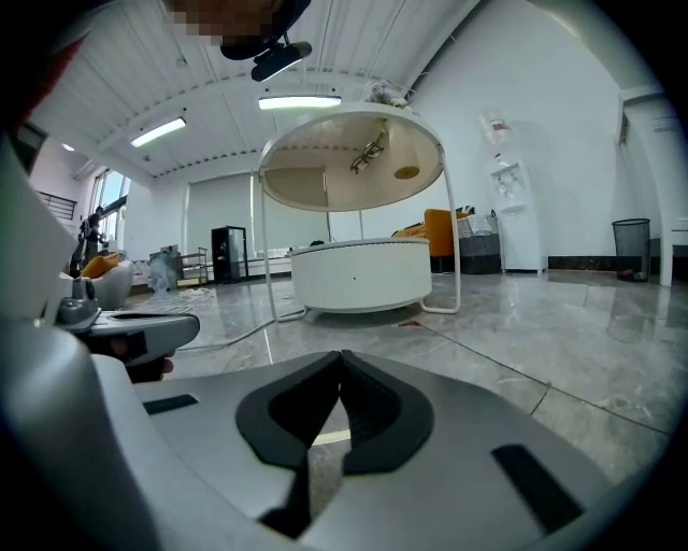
Need to know the nearer one: the spot at (302, 175) or the spot at (288, 235). Reply in plain English. Answer: Should be the spot at (302, 175).
From the camera's point of view, which is nearer: the spot at (285, 254) or the spot at (386, 154)? Reply in plain English. Answer: The nearer one is the spot at (386, 154).
How far away does the spot at (461, 228) sit from the point where this was shot? Reply in plain English. Answer: It's roughly 102.2 cm from the lens.
camera to the spot at (411, 288) distance pls
Reply in plain English. Answer: 36.6 cm or so.
